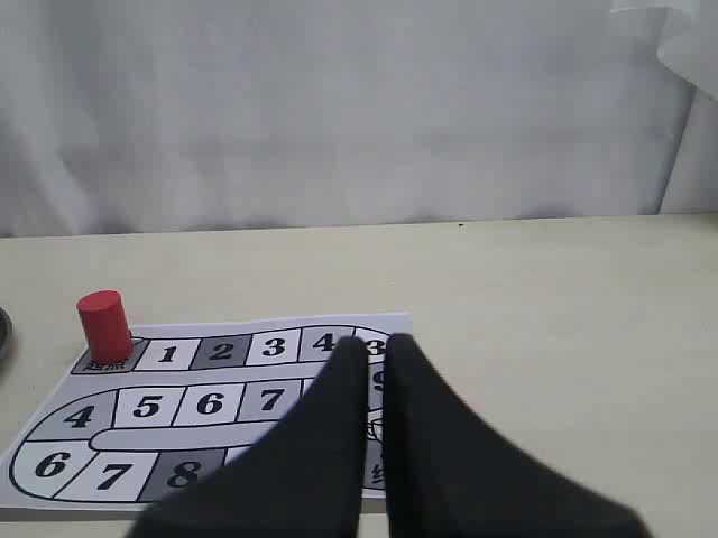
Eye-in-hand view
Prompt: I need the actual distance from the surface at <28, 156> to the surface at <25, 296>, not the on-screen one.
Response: Approx. 19.0cm

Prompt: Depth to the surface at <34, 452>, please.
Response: Approx. 39.3cm

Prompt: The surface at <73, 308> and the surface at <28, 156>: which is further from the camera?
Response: The surface at <28, 156>

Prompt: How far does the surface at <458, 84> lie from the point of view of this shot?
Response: Approx. 64.7cm

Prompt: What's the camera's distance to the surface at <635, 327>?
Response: Approx. 50.6cm

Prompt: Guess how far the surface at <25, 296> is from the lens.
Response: Approx. 59.3cm

